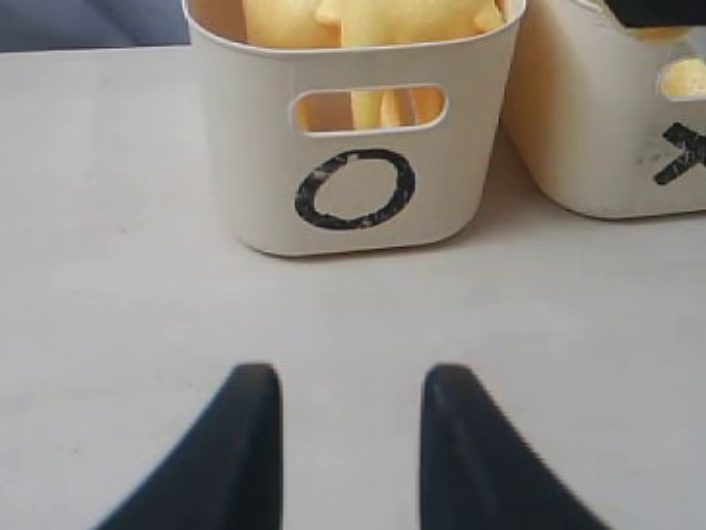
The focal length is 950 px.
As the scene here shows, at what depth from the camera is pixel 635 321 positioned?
0.518 m

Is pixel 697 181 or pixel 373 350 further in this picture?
pixel 697 181

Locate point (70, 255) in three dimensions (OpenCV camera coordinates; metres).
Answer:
(-0.160, -0.006, 0.544)

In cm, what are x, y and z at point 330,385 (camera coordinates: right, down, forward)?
(-1.1, 5.9, 48.1)

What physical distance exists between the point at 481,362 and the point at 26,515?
22.6 cm

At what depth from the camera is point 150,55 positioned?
0.705m

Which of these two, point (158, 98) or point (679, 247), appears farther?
point (158, 98)

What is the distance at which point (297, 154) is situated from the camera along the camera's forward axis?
0.484m

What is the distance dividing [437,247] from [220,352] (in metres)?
0.144

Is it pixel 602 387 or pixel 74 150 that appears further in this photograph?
pixel 74 150

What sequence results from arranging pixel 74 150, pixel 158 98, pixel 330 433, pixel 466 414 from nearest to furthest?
pixel 466 414 < pixel 330 433 < pixel 74 150 < pixel 158 98

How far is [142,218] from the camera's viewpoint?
0.569 metres

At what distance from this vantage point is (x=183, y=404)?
1.544 ft

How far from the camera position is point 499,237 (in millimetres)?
564

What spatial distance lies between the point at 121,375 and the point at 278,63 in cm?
17.4

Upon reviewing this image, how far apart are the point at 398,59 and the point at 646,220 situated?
0.217 m

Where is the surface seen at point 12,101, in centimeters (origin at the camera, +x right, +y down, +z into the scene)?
(-23.7, -11.3, 65.7)

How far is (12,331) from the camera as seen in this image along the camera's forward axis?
0.502 metres

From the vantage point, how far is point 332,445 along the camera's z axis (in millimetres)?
456

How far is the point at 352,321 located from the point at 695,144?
218 mm

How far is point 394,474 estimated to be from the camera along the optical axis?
17.53 inches

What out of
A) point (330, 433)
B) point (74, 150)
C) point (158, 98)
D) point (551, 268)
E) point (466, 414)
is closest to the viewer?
point (466, 414)

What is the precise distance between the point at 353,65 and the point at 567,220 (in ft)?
0.648
